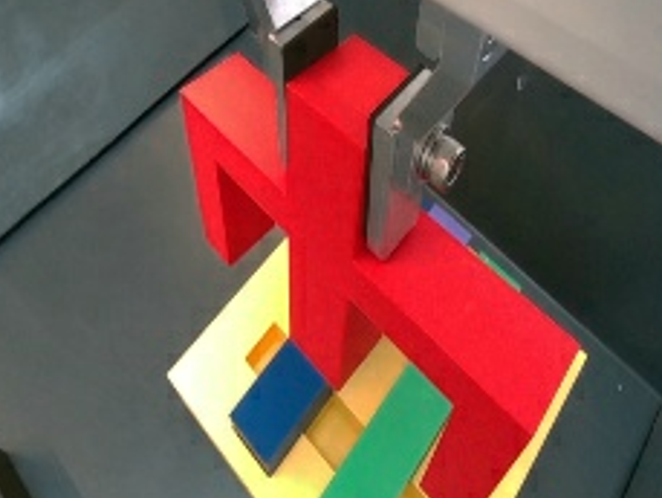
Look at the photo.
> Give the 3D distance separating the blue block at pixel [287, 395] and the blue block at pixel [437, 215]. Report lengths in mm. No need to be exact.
138 millimeters.
